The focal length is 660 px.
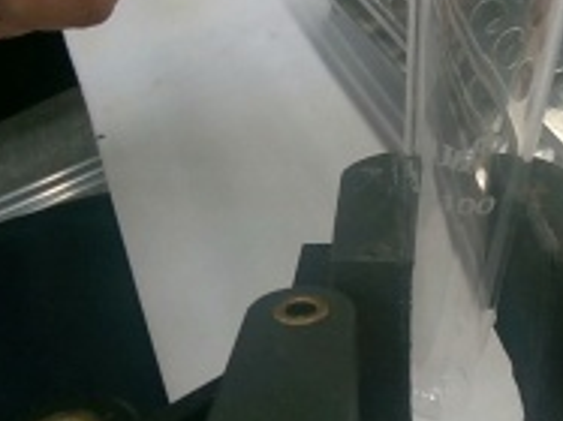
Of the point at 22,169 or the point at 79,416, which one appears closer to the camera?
the point at 79,416

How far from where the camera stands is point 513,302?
0.09 metres

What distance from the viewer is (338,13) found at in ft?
1.16

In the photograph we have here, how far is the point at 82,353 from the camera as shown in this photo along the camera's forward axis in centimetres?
31.9

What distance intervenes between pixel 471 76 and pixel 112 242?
0.31m

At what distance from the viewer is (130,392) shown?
0.31 m

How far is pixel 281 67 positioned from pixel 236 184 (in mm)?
80

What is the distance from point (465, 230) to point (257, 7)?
0.33 m

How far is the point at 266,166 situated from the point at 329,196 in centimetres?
3.8

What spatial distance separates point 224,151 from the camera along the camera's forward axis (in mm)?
315

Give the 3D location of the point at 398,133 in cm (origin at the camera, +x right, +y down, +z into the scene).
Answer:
(5.3, -3.4, 29.0)

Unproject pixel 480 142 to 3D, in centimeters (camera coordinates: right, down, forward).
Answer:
(2.3, -0.8, 7.2)

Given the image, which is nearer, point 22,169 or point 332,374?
point 332,374

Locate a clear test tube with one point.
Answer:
[486, 82]

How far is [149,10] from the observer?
41.5 cm

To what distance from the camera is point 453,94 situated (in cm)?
6.9

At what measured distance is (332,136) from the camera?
0.30m

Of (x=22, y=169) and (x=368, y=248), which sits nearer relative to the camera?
(x=368, y=248)
